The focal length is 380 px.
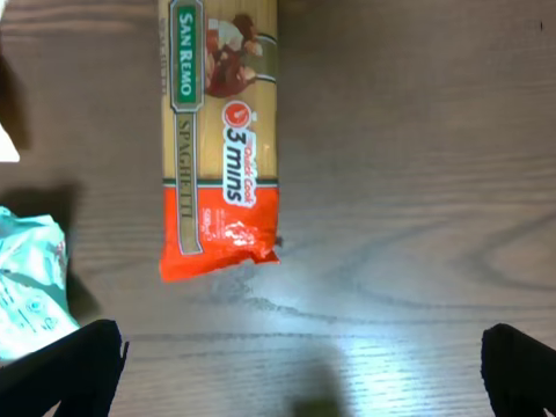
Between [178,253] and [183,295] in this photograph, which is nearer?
[178,253]

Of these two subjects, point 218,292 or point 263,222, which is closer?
point 263,222

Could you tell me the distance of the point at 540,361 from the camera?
68mm

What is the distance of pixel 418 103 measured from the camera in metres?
0.293

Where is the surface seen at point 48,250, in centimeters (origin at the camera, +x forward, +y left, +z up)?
(28.4, 16.7, -3.1)

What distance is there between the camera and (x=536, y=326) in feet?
0.993

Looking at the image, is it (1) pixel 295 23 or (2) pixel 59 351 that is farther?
(1) pixel 295 23

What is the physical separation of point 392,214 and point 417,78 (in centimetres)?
11.0

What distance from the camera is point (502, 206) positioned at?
0.296 meters

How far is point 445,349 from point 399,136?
183mm

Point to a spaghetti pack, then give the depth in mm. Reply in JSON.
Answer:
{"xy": [217, 139], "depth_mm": 269}

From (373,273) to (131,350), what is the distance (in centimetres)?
21.2

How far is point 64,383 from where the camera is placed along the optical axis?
0.255 ft

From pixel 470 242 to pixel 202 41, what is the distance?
0.848ft

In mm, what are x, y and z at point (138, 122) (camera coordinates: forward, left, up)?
(304, 110, 68)

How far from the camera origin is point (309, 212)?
0.998ft

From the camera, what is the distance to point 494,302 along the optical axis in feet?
0.994

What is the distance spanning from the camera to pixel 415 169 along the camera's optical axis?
0.975 feet
